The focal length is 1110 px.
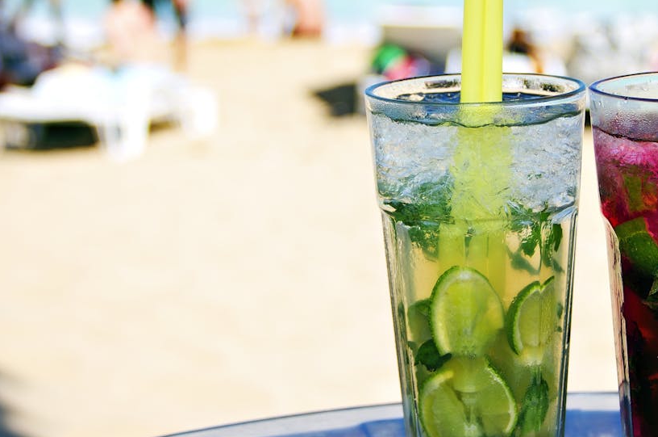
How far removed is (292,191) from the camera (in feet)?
25.4

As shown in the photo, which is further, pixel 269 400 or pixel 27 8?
pixel 27 8

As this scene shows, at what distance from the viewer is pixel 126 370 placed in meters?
4.82

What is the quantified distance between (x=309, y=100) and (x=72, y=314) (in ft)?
17.8

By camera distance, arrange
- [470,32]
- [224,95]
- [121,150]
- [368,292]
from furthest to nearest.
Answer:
[224,95] > [121,150] > [368,292] > [470,32]

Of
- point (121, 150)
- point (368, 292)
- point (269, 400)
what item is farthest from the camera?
point (121, 150)

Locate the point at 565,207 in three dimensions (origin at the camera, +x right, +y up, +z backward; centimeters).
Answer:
(24, 1, -110)

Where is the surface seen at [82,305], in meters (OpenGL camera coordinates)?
(-1.23, -0.43, -5.65)

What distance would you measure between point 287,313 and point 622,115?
14.7 feet

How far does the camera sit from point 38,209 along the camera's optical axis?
753 centimetres

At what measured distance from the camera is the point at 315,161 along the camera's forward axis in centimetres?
853

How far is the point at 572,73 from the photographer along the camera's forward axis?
9675 millimetres

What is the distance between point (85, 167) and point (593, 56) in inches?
172

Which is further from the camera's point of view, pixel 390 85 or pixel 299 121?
pixel 299 121

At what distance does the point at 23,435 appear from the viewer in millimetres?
4213

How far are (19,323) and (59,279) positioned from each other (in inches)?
26.9

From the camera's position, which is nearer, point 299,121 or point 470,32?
point 470,32

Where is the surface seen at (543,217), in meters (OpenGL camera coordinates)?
(0.21, 0.00, -1.08)

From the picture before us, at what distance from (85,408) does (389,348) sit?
133 cm

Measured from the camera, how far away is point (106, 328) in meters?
5.33

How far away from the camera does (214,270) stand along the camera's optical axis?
20.2ft

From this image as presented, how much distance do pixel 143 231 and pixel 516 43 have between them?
4017mm

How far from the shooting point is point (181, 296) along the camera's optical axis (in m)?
5.75
